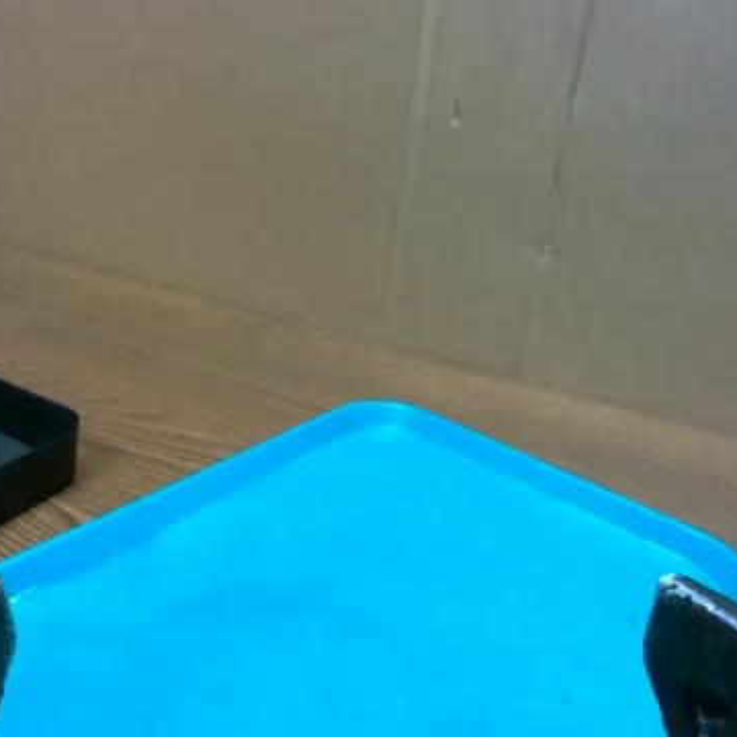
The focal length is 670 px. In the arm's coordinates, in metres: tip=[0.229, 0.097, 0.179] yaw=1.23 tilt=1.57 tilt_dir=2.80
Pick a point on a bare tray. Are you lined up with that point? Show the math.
Bare tray: at (373, 553)
Spot straight below the gripper: below the image
Gap right in the image ≈ 0.039 m
Gap up in the image ≈ 0.234 m
Image right, in the arm's axes = (cos(yaw), sin(yaw)) = (cos(1.23), sin(1.23)) = (0.334, 0.942)
Image up, in the arm's axes = (-sin(yaw), cos(yaw)) = (-0.942, 0.334)
Move = gap right × image right + gap up × image up = 0.039 × (0.334, 0.942) + 0.234 × (-0.942, 0.334) = (-0.207, 0.115) m
New position = tip + move = (0.229, 0.097) + (-0.207, 0.115) = (0.022, 0.212) m
Distance to move = √((-0.207)² + 0.115²) = 0.237 m
Lined up (within 0.02 m)? 0.237 ≥ 0.02, so no
